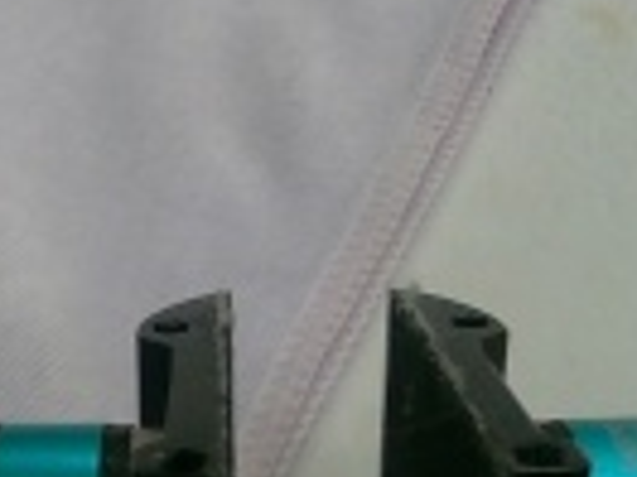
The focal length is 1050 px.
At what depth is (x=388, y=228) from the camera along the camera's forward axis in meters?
0.17

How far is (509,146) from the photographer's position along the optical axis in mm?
180

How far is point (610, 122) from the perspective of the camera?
0.18 m

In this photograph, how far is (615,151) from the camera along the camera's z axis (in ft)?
0.58

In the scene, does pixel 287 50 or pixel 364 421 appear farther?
pixel 287 50

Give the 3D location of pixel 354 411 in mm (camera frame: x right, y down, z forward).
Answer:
(5, 25, 149)

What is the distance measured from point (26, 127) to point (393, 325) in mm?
106

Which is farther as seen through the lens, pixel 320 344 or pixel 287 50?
pixel 287 50

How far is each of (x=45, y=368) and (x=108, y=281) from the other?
18mm

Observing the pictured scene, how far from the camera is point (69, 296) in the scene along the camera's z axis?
0.16 metres

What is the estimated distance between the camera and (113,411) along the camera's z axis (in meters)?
0.15

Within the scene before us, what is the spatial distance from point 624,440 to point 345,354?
0.246 feet

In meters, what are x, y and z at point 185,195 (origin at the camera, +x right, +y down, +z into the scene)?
(-0.023, -0.007, 0.176)

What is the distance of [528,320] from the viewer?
15.8cm

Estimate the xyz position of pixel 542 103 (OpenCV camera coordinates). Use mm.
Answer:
(37, -22, 186)

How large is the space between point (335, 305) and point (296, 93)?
47mm

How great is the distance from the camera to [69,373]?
0.506 feet

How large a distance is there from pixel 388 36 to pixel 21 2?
7.3 cm

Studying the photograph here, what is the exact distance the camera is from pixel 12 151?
0.602ft

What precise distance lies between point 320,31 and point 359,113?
0.074 ft
